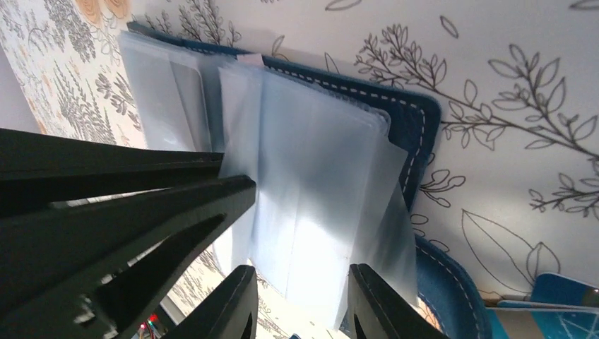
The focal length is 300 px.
Is the navy cover @ (417, 135) leftward or rightward of the gripper?
Answer:
right
if the hand moves 3 cm straight ahead, does it still fall short of the loose sleeves @ (318, 177)
Yes or no?
Answer:
no
What would it take, sideways and vertically, for the arm to point at the loose sleeves @ (318, 177)?
Answer:
right by 0.3 cm, up by 2.7 cm
